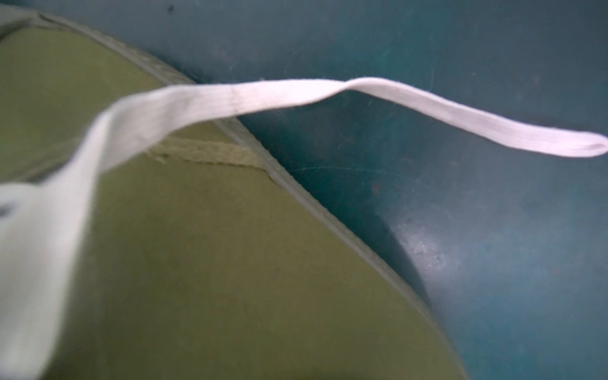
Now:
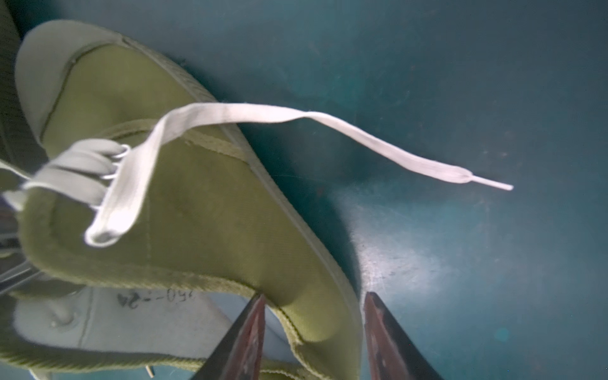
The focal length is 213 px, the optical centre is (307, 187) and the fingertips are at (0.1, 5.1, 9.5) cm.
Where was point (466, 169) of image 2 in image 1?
[601, 135]
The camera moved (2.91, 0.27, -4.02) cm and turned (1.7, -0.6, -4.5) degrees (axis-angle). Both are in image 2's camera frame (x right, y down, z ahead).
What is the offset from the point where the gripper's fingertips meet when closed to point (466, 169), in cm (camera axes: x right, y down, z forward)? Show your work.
Same point in image 1: (601, 135)
Lens distortion: small
Corrected for the turn = (601, 135) rotated by (-1.7, 0.6, 4.5) degrees = (609, 164)
Disparity in x = 609 - 466 = 143 px
Pixels from centre = 609 - 307 = 302 px
Depth = (focal length · move right - pixels from centre · move ahead) / disparity = (213 · 2.91 - 302 · (-4.02)) / 143 = (619.83 - (-1214.04)) / 143 = 1833.87 / 143 = 12.8 cm
Right of the camera = (x - centre x) · depth / focal length = (466 - 307) · 12.8 / 213 = 9.6 cm
Down from the camera = (y - centre y) · depth / focal length = (169 - 187) · 12.8 / 213 = -1.1 cm
Offset = (right, down, depth) - fingertips = (9.6, -1.1, 12.8) - (0.1, 5.1, 9.5) = (9.5, -6.2, 3.3) cm
Between the fingers? no
